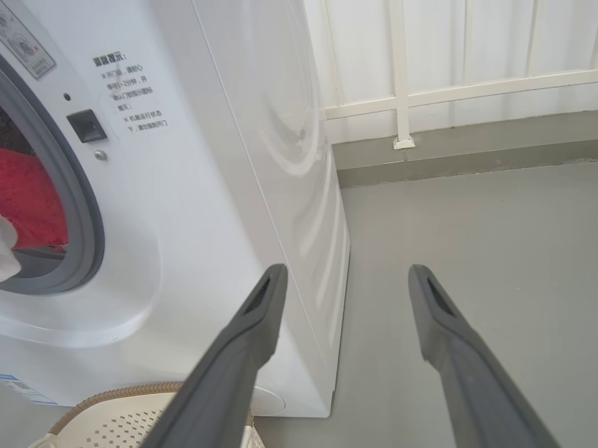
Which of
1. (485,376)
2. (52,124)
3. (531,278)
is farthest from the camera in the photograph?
(531,278)

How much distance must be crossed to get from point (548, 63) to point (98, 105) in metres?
1.137

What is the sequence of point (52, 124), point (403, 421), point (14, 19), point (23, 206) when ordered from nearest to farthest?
point (14, 19) → point (52, 124) → point (23, 206) → point (403, 421)

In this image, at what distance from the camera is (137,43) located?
0.584 feet

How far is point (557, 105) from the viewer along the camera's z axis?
904 mm

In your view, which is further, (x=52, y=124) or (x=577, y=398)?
(x=577, y=398)

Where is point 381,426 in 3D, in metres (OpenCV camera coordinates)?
(0.116, 0.288, 0.418)

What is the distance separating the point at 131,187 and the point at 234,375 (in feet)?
0.780

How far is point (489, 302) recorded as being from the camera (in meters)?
0.518

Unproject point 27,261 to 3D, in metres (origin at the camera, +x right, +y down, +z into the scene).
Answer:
(-0.335, 0.047, 0.411)

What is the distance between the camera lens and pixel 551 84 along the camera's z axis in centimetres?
79.7

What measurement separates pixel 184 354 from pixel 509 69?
1.102 meters

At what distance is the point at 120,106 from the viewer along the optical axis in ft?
0.665

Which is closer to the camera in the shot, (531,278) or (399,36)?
(531,278)

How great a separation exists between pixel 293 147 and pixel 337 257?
26.5 cm

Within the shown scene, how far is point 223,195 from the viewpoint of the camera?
229 millimetres

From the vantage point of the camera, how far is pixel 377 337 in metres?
0.533

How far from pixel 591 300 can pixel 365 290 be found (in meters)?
0.398

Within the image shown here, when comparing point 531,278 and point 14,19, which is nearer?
point 14,19

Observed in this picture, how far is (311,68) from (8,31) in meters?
0.374

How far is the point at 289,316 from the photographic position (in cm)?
32.0

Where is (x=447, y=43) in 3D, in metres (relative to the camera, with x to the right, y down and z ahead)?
(0.439, -0.537, 0.846)

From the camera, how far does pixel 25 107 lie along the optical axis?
0.788 ft
